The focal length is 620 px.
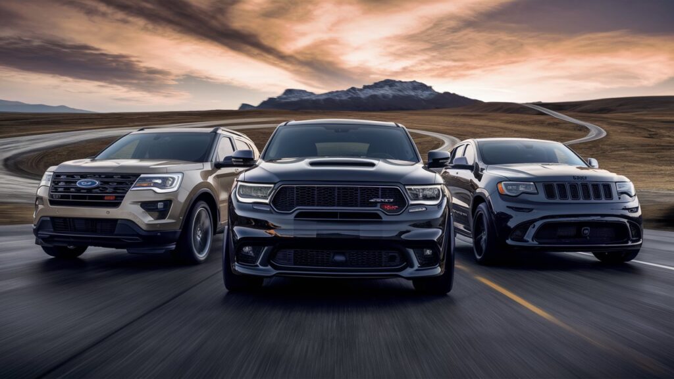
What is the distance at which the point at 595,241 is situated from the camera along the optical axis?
809 centimetres

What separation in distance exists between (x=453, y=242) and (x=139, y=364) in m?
3.22

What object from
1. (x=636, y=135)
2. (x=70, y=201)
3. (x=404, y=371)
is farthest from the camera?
(x=636, y=135)

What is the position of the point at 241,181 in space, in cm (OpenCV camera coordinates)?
(-94, -8, 611)

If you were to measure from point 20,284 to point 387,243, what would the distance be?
4.11 m

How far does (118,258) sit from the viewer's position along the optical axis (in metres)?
9.12

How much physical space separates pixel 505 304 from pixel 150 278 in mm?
4050

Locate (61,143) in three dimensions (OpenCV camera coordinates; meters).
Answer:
(-21.86, -3.63, 49.47)

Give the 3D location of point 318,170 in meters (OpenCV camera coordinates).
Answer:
(-0.17, -0.18, 5.88)

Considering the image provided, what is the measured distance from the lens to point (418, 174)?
6051 mm

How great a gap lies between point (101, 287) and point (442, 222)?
370 cm

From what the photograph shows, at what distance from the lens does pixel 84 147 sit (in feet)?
153

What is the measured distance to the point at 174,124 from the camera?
245 feet

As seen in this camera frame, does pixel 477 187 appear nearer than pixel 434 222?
No

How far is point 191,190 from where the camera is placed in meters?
8.50

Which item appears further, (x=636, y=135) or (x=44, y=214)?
(x=636, y=135)

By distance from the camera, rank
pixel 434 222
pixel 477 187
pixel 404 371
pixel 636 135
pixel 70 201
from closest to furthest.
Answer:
pixel 404 371 → pixel 434 222 → pixel 70 201 → pixel 477 187 → pixel 636 135

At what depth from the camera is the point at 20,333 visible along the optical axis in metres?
4.75

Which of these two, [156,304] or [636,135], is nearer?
[156,304]

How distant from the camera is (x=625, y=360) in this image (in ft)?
13.8

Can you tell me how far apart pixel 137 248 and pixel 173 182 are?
988 millimetres

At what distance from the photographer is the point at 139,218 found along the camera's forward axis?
303 inches

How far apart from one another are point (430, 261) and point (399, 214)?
1.76 feet
